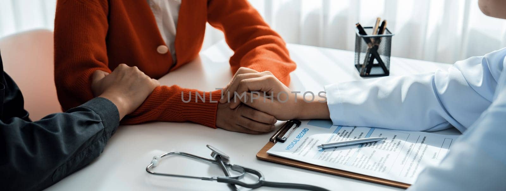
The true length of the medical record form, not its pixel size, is one foot.
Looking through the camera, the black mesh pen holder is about five feet away.
